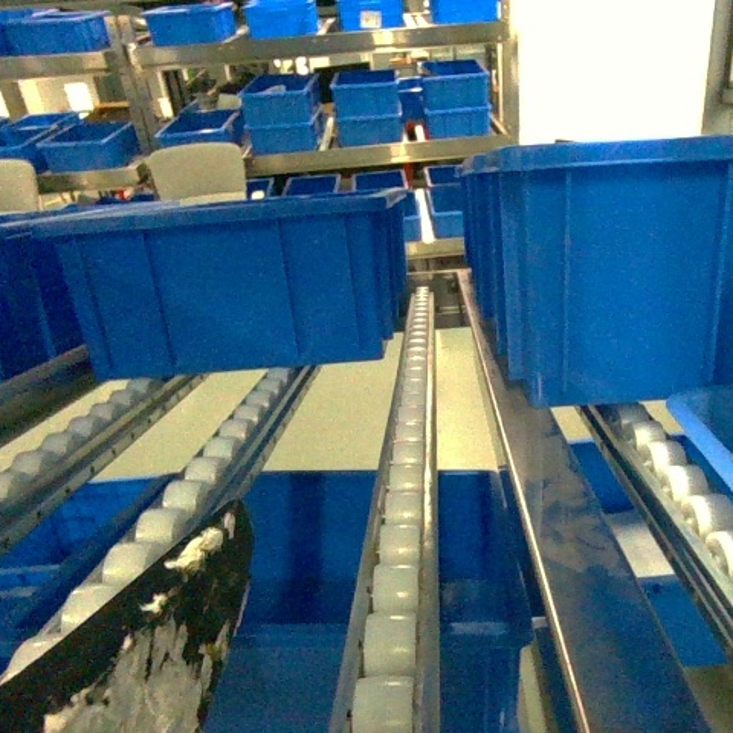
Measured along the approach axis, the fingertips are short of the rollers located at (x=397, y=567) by 145mm.
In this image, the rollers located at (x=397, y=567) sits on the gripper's left.
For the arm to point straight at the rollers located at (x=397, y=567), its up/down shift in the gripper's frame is 172mm down.
